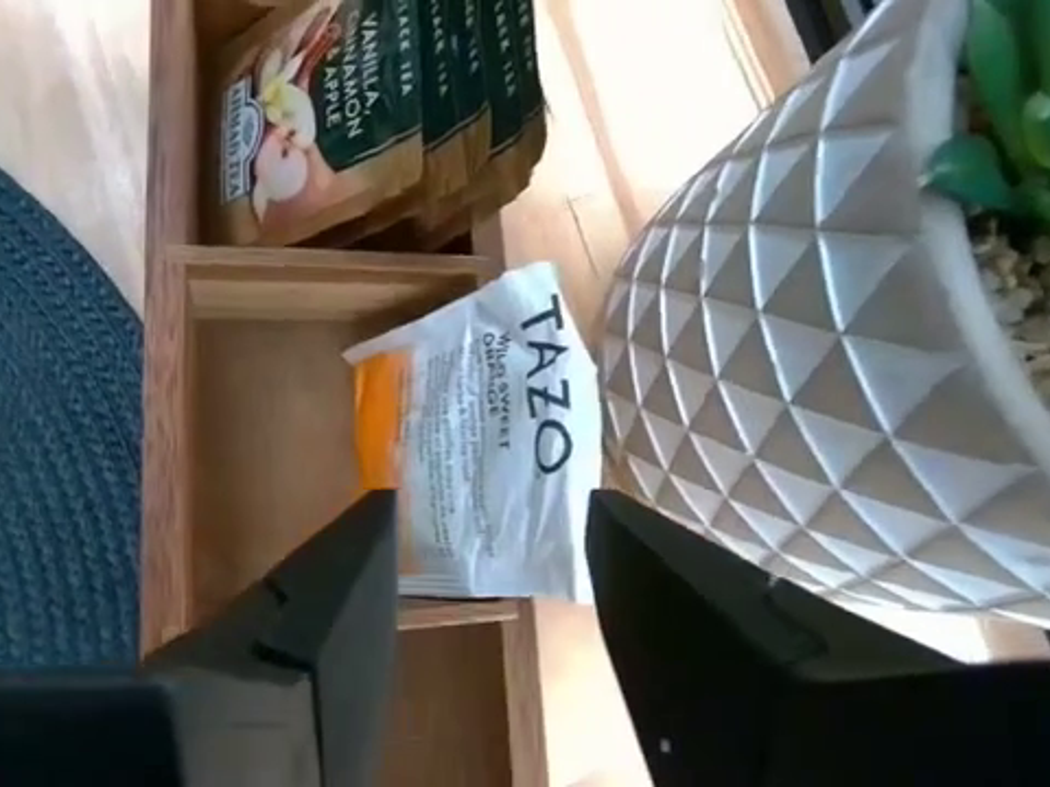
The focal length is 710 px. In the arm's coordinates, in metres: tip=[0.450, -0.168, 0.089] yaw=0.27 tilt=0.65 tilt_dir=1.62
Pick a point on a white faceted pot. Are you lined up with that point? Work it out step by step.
White faceted pot: at (819, 329)
Spot straight below the gripper: (486, 522)
Gap right in the picture ≈ 0.051 m
Gap up in the picture ≈ 0.030 m
Picture right, in the arm's axes = (cos(yaw), sin(yaw)) = (cos(0.27), sin(0.27)) = (0.964, 0.267)
Picture up, in the arm's axes = (-sin(yaw), cos(yaw)) = (-0.267, 0.964)
Move = gap right * picture right + gap up * picture up = 0.051 * (0.964, 0.267) + 0.030 * (-0.267, 0.964) = (0.041, 0.043) m
New position = tip + move = (0.450, -0.168) + (0.041, 0.043) = (0.491, -0.125) m
Length of the move = sqrt(0.041^2 + 0.043^2) = 0.059 m
Lined up (within 0.02 m)? 0.059 >= 0.02, so no
